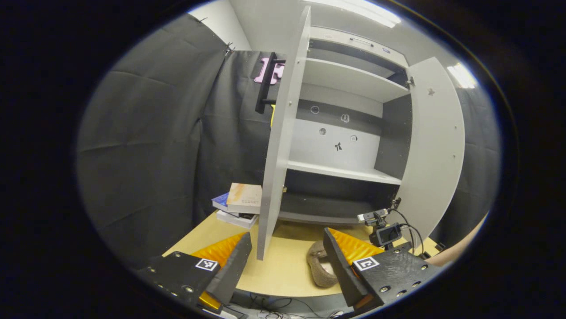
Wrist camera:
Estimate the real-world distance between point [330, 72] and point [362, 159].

20.2 inches.

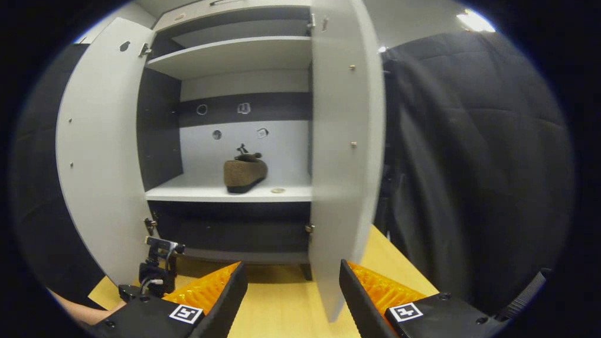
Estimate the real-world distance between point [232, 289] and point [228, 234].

20.4 inches.

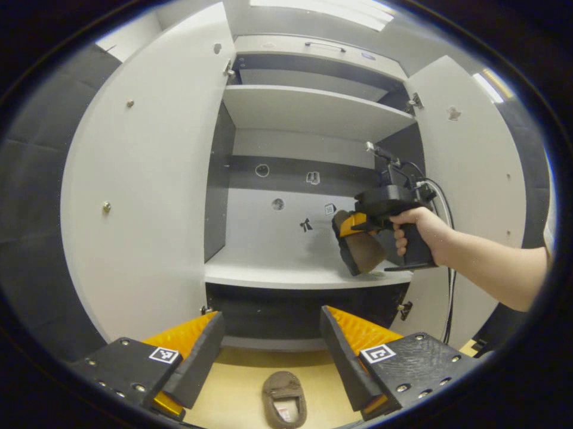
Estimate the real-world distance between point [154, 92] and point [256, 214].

18.6 inches.

